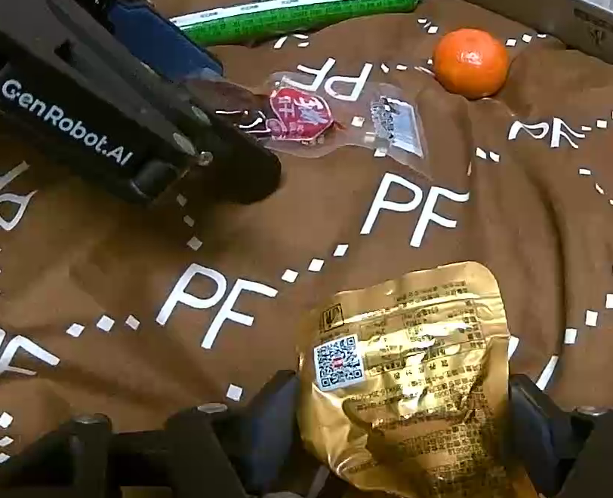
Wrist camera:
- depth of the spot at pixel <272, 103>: 205mm.
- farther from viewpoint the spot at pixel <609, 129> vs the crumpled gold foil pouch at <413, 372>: The spot at pixel <609, 129>.
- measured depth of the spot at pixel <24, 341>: 152mm.
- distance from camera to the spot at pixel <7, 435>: 135mm.
